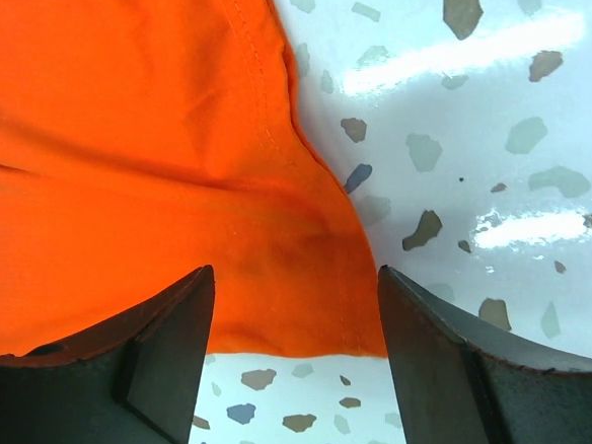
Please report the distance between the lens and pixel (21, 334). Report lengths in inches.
~9.5in
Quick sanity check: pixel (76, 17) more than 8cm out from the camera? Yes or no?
yes
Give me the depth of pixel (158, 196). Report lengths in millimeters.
~193mm
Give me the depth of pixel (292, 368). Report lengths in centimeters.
~19.4cm
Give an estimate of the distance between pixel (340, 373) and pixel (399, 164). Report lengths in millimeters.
~101mm
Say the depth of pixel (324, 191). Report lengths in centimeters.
~16.4cm
